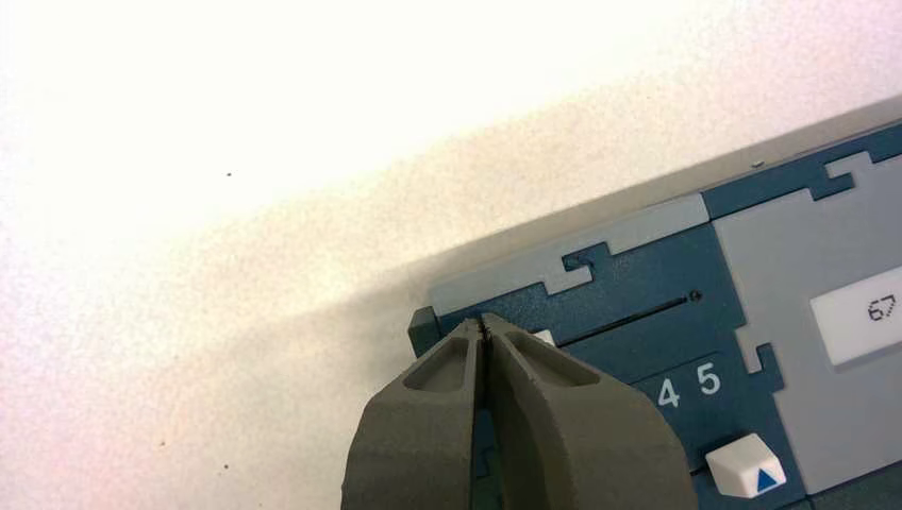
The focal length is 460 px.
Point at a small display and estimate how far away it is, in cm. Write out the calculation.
Pixel: (864, 318)
Edges: (854, 282), (878, 349)
Span in the image = sqrt((878 - 854)^2 + (349 - 282)^2) = 71 px
Actual span: about 2.5 cm
Distance = focal length * actual span / span in the image = 460 * 2.5 / 71 = 16.2 cm
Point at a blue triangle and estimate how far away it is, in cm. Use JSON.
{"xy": [766, 482], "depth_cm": 13.9}
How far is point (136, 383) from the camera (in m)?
0.228
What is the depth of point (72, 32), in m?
0.232
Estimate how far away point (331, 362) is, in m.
0.233
